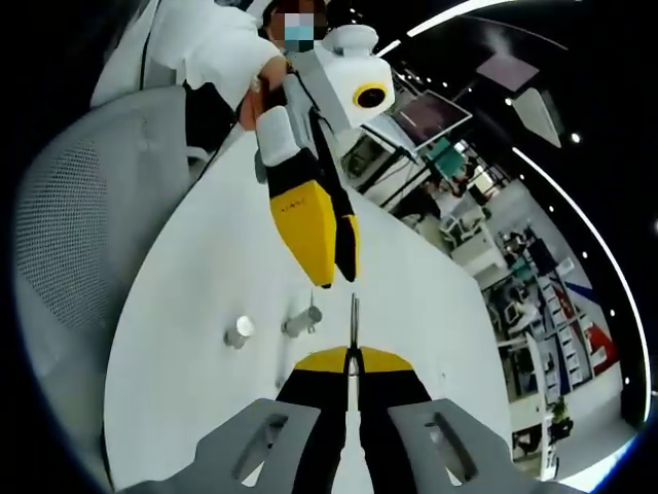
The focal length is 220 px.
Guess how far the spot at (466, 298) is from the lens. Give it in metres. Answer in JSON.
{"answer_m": 0.745}
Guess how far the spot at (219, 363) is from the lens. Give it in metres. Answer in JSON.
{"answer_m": 0.188}
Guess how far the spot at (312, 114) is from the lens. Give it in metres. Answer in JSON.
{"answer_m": 0.139}
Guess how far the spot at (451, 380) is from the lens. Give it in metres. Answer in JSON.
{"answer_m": 0.415}
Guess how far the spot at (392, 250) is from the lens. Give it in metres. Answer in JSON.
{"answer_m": 0.554}
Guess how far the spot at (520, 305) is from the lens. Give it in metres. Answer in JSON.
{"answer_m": 2.974}
